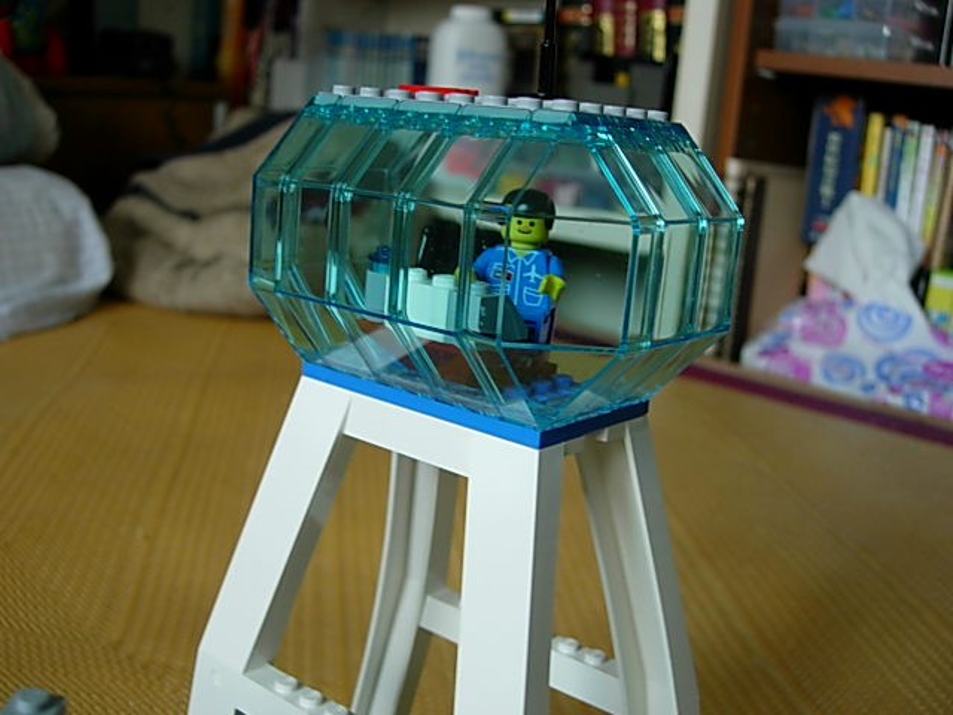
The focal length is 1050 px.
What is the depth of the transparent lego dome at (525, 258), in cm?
21.4
